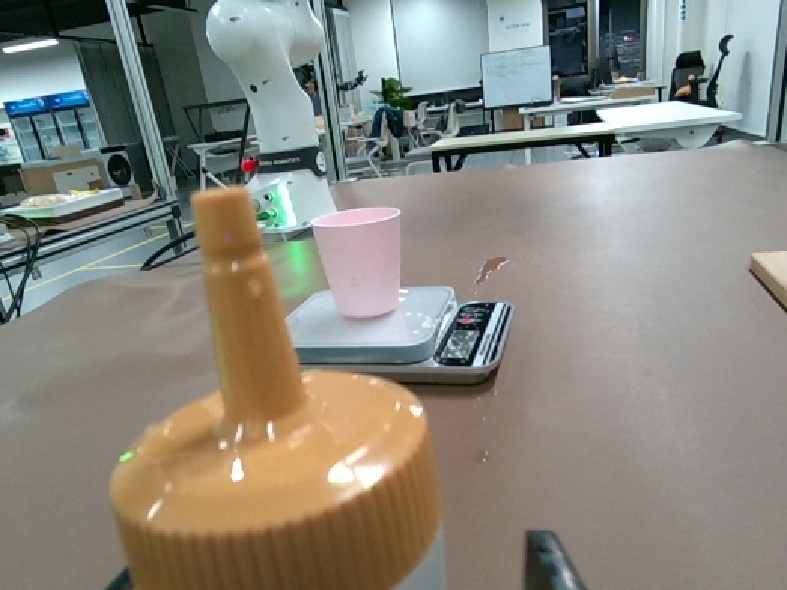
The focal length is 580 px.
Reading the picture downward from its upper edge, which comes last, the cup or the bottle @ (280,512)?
the bottle
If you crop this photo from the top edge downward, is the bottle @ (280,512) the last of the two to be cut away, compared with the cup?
yes
